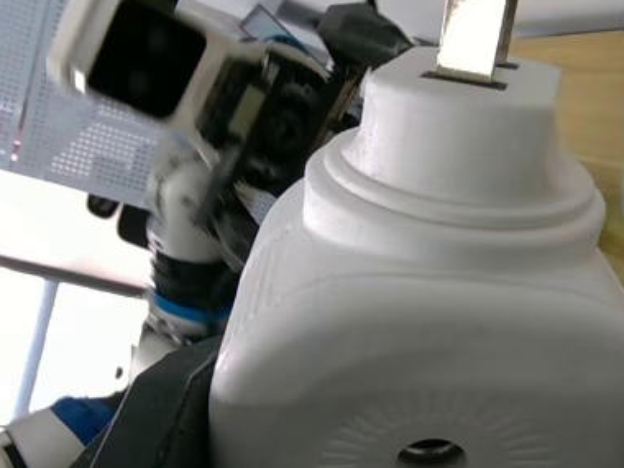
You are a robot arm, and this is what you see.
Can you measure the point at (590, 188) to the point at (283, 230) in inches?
1.6 inches
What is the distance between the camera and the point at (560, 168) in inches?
3.0 inches
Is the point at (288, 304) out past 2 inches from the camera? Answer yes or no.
yes
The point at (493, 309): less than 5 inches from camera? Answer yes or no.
yes
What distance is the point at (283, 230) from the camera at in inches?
3.5 inches
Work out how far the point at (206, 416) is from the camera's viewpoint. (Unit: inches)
3.1 inches
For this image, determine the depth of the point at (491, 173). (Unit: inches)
2.7 inches
